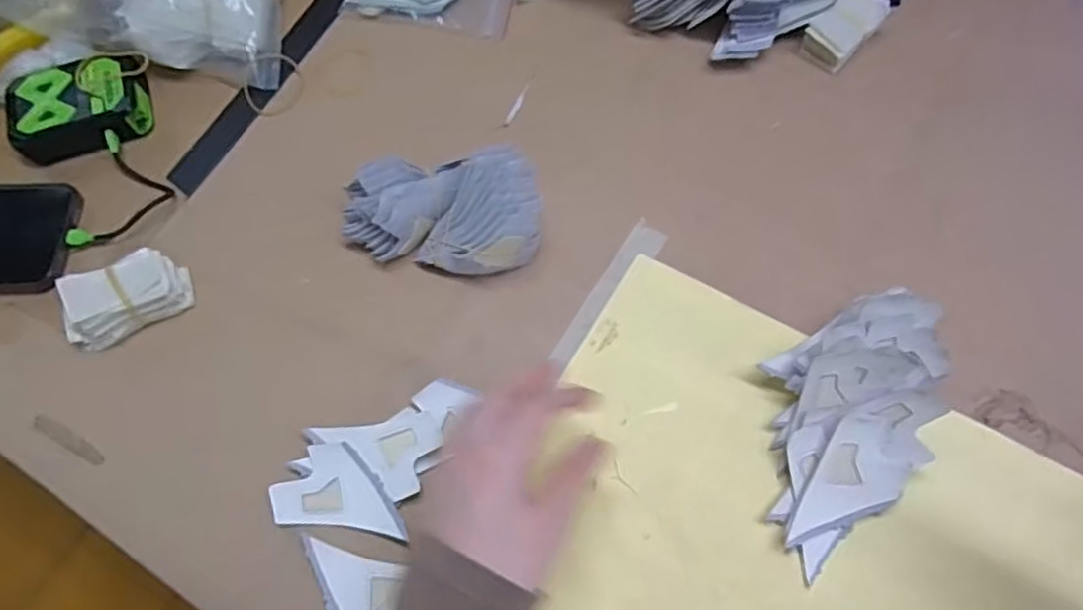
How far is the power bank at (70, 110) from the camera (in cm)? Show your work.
Edges: (6, 127), (150, 90)
True span ≈ 10.8 cm
Span in pixels = √((150 − 6)² + (127 − 90)²) = 149 px
Focal length ≈ 700 px
Distance from the camera = focal length × true span / span in pixels = 700 × 10.8 / 149 = 50.7 cm
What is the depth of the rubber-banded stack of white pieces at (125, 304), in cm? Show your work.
Edges: (62, 320), (189, 273)
True span ≈ 8.6 cm
Span in pixels = √((189 − 62)² + (320 − 273)²) = 135 px
Distance from the camera = focal length × true span / span in pixels = 700 × 8.6 / 135 = 44.6 cm
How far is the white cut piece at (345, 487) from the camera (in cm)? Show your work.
Edges: (269, 498), (400, 515)
True span ≈ 7.7 cm
Span in pixels = √((400 − 269)² + (515 − 498)²) = 132 px
Distance from the camera = focal length × true span / span in pixels = 700 × 7.7 / 132 = 40.8 cm
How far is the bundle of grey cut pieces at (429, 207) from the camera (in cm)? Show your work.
Edges: (341, 228), (541, 205)
True span ≈ 13.1 cm
Span in pixels = √((541 − 341)² + (228 − 205)²) = 201 px
Distance from the camera = focal length × true span / span in pixels = 700 × 13.1 / 201 = 45.6 cm
